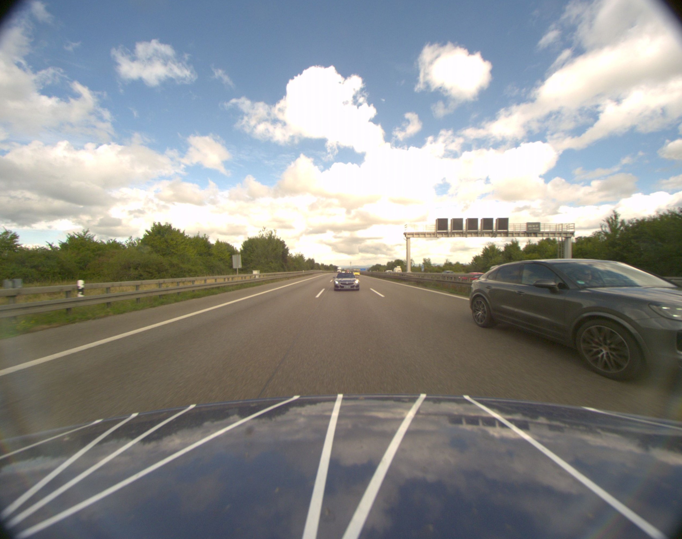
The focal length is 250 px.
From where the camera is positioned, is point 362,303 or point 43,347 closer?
point 43,347

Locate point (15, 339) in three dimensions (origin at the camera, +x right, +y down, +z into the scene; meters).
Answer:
(-8.20, 1.75, 6.16)

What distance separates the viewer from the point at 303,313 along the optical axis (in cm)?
937

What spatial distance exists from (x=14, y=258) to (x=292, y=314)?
30.4 m

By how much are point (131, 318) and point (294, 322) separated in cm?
622

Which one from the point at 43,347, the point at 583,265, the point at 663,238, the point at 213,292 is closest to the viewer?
the point at 43,347

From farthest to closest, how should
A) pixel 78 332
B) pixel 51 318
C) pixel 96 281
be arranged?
pixel 96 281 → pixel 51 318 → pixel 78 332

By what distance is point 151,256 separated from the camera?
24540 mm

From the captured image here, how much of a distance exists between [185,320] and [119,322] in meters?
2.11

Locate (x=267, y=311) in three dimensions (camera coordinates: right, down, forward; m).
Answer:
(-2.94, 1.69, 9.85)

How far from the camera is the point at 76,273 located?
26.9 m

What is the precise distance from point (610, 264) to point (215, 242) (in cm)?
5879

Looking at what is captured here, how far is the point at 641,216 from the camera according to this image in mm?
31067

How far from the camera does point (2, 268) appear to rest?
70.2ft

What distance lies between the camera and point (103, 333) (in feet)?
22.4

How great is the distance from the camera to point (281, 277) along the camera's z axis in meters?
35.9

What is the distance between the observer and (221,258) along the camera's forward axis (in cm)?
4378

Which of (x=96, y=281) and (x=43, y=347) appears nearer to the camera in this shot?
(x=43, y=347)

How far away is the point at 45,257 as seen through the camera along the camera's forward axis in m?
24.2

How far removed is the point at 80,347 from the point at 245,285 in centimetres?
1580

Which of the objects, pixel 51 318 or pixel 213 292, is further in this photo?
pixel 213 292

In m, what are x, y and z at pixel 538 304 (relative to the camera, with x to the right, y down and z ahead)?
(4.13, 0.74, 5.11)

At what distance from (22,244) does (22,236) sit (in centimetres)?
99
